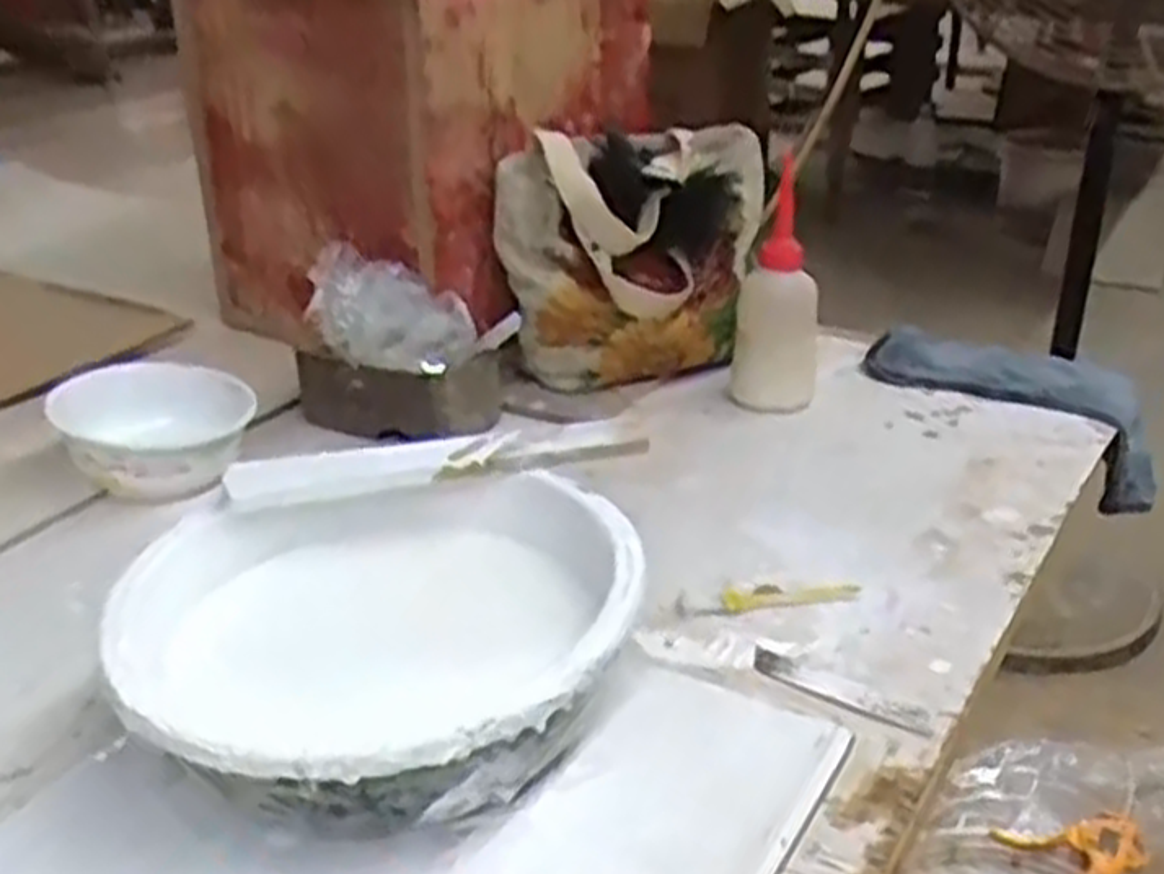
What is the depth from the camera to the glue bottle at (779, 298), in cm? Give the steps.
Opposite edges: (785, 156), (785, 412)
True size parallel to the image plane ≈ 18.3 cm
Size in pixels = 412 - 156 = 256 px
Focal length ≈ 1210 px
Depth = focal length · true size / size in pixels = 1210 · 18.3 / 256 = 86.5 cm
